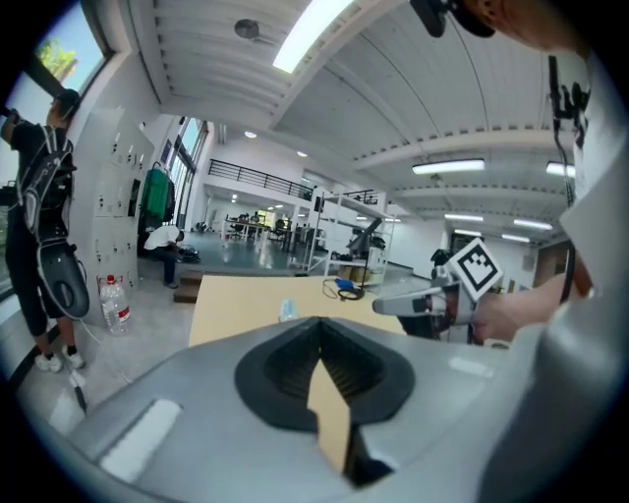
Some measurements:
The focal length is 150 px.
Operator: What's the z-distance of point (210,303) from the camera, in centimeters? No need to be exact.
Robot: 49 cm
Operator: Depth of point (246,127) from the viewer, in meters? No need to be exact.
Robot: 1.87 m
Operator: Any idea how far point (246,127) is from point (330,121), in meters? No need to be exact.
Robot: 1.35 m
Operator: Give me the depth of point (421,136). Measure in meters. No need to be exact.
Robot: 1.63 m
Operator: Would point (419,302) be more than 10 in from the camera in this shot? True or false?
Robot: false
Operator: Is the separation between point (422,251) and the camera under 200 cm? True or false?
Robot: false
